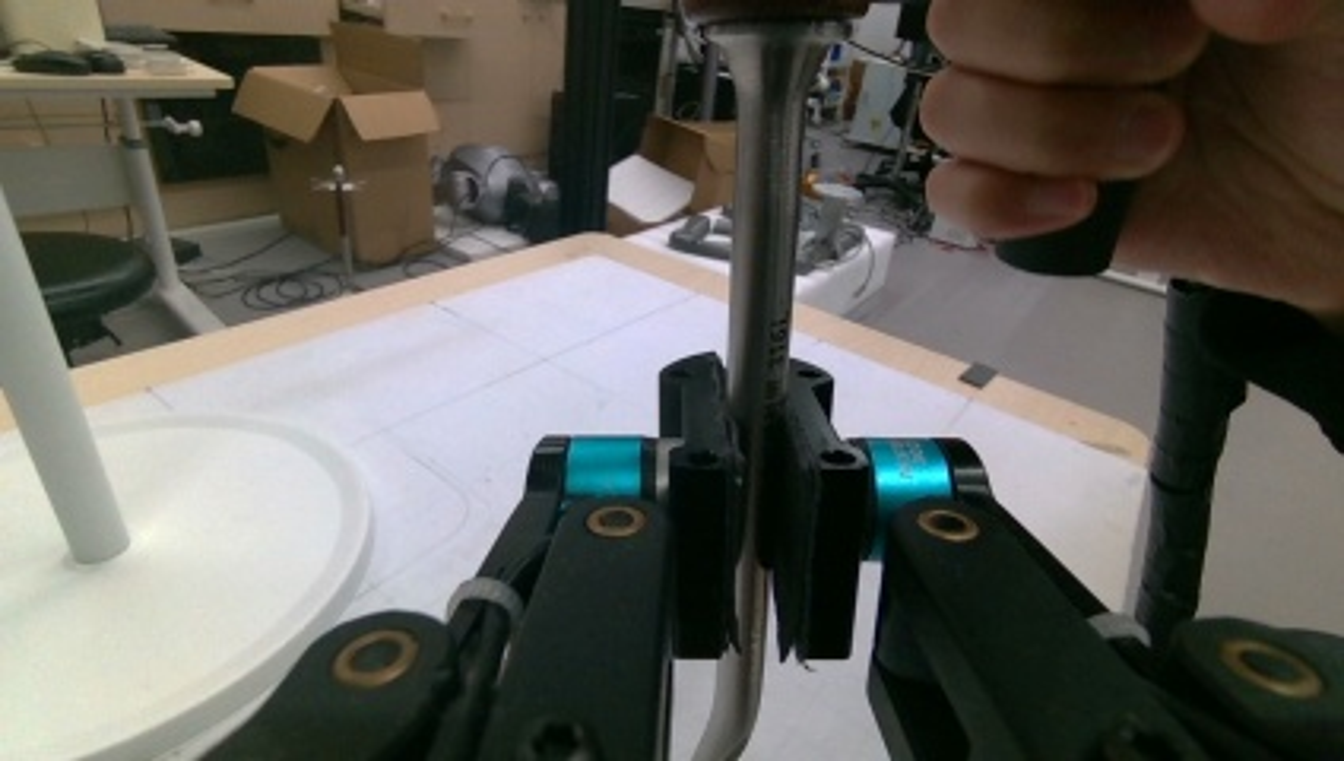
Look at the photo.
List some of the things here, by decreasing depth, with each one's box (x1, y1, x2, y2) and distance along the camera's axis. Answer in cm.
1. cardboard box: [609, 114, 735, 235], 257.5 cm
2. cardboard box: [235, 25, 437, 263], 194.2 cm
3. black round stool: [22, 231, 155, 358], 97.7 cm
4. white round stand: [0, 415, 371, 761], 30.4 cm

